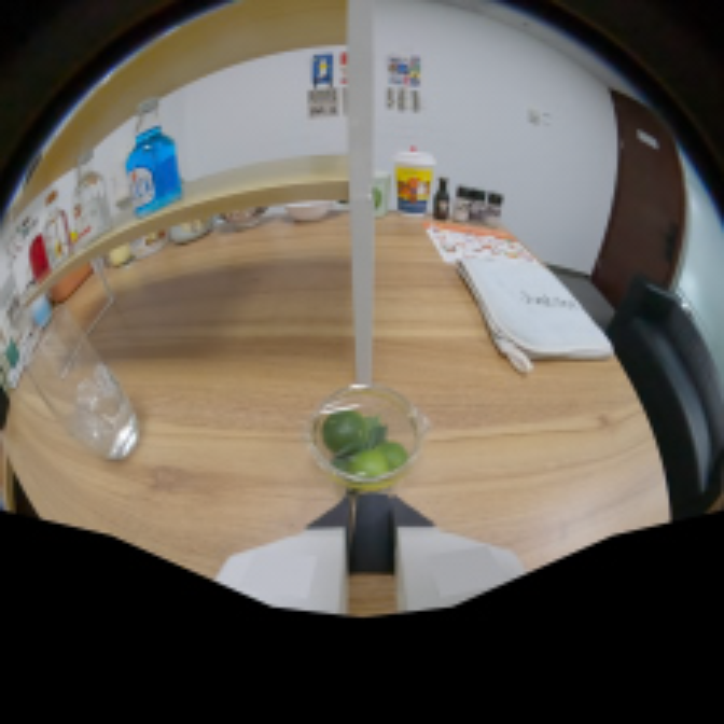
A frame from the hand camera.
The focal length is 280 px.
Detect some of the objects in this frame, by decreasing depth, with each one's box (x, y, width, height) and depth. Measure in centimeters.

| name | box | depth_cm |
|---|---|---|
| spice jar | [469, 191, 16, 32] | 50.8 |
| spice jar | [452, 187, 20, 36] | 50.8 |
| small dark bottle | [433, 178, 16, 42] | 50.6 |
| spice jar | [485, 191, 19, 35] | 50.3 |
| clear glass bowl | [217, 207, 51, 22] | 47.5 |
| white cloth pouch | [456, 255, 158, 117] | 27.8 |

